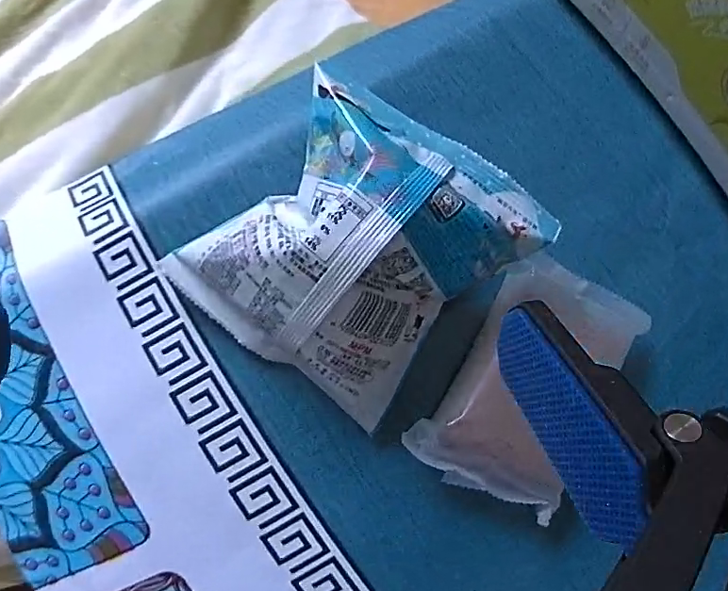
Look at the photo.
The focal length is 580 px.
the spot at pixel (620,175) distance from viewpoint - 29.6 cm
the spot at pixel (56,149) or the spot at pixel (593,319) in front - The spot at pixel (593,319)
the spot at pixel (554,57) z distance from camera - 30.8 cm
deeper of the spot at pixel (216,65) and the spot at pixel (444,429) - The spot at pixel (216,65)
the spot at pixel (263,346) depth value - 23.7 cm
